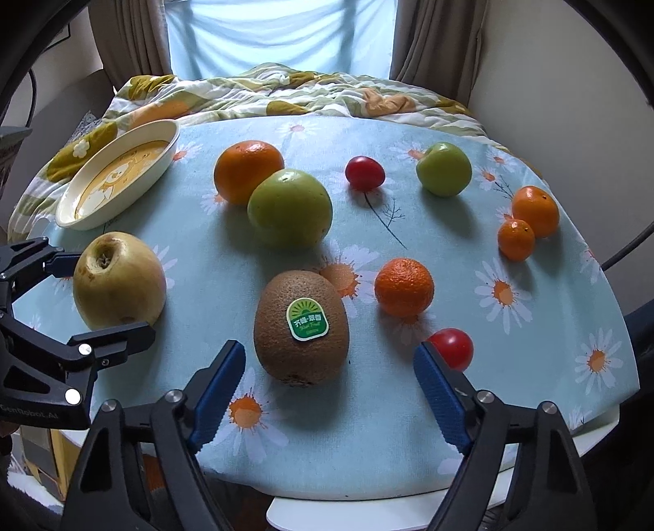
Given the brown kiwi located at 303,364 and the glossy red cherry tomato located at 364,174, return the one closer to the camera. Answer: The brown kiwi
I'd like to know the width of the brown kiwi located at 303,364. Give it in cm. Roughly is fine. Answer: 5 cm
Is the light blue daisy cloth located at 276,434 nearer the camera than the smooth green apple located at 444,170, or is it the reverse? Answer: The light blue daisy cloth
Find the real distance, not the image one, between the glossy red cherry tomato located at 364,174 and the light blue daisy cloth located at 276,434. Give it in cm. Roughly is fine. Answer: 20 cm
